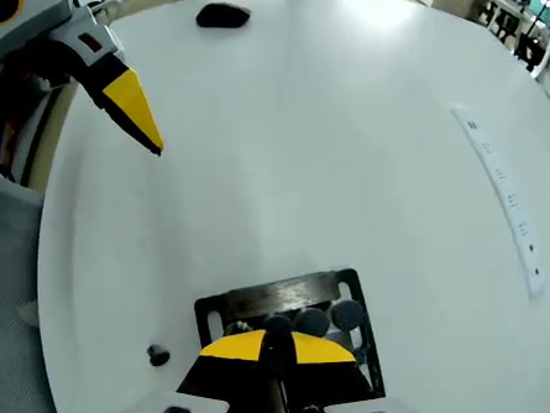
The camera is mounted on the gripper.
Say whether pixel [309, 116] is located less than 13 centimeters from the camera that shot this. Nope
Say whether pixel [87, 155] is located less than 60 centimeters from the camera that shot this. Yep
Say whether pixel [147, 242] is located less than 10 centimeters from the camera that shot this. Nope
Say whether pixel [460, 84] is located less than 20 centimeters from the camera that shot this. Nope
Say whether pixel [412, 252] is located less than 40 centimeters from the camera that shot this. Yep
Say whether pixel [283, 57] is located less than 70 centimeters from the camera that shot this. Yep
